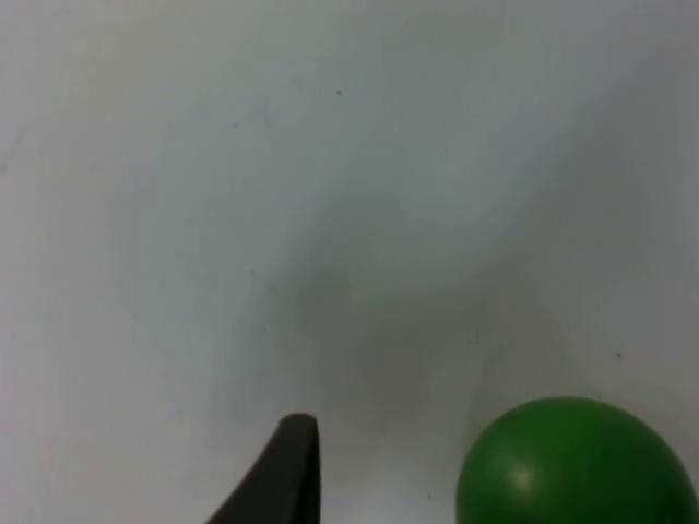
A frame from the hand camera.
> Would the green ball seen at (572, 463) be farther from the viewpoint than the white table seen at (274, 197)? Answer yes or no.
no
